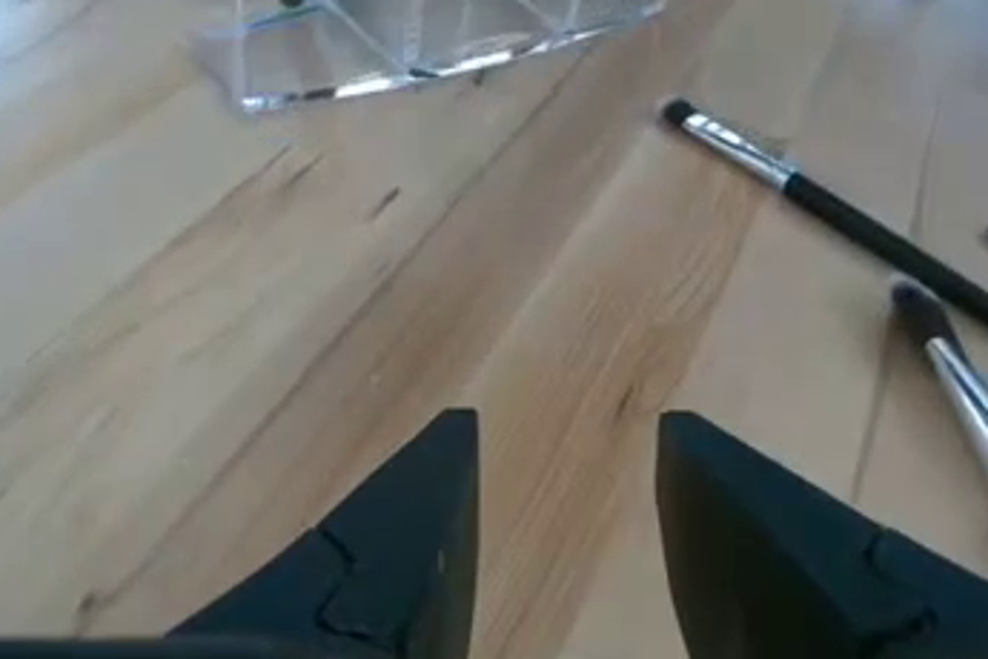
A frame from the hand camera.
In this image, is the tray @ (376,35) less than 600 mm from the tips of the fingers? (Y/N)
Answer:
Y
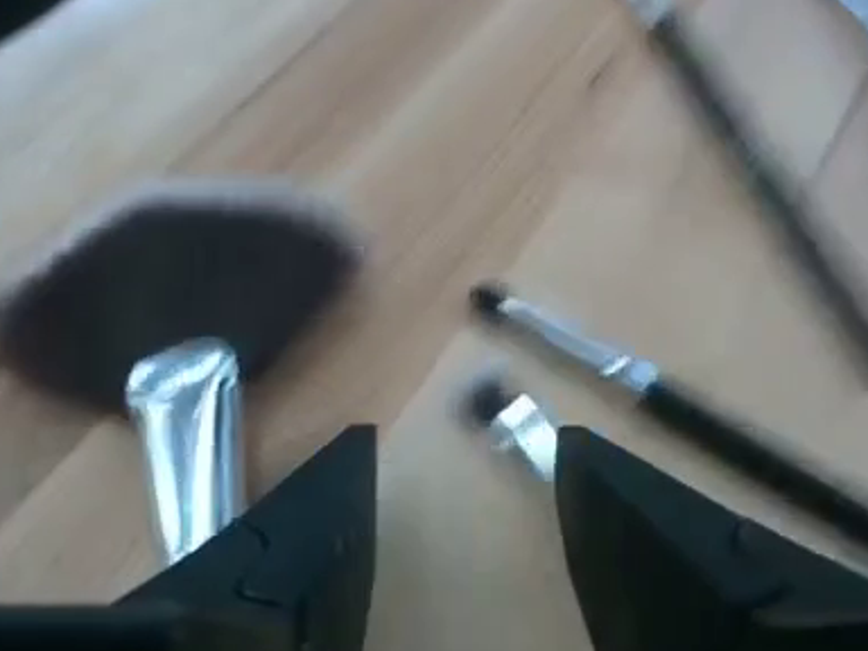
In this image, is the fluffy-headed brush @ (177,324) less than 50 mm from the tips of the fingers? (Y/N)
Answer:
N
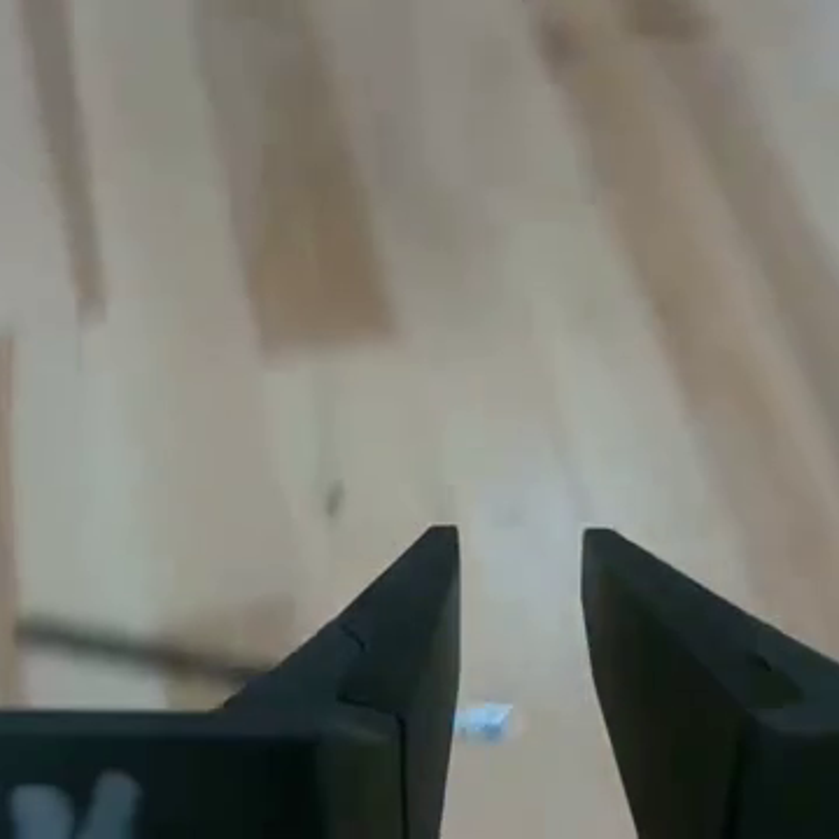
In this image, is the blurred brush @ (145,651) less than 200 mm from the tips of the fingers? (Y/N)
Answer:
Y
